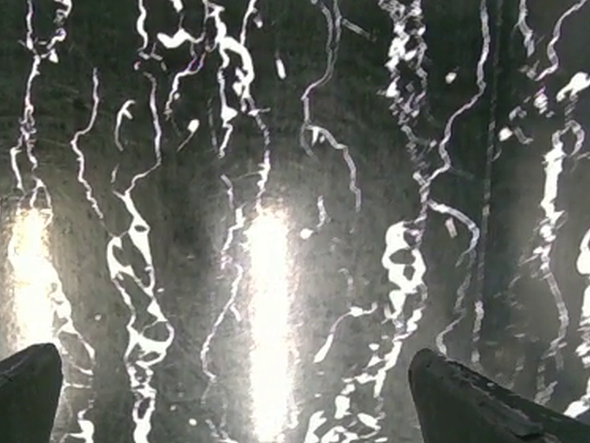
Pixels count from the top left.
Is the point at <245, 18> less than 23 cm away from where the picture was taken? no
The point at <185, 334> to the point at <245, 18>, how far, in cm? The 3D distance between the point at <185, 334> and the point at <245, 18> comes to 18.4 cm.
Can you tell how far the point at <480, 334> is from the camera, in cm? The z-distance from the camera to the point at <480, 334> is 39.7 cm.
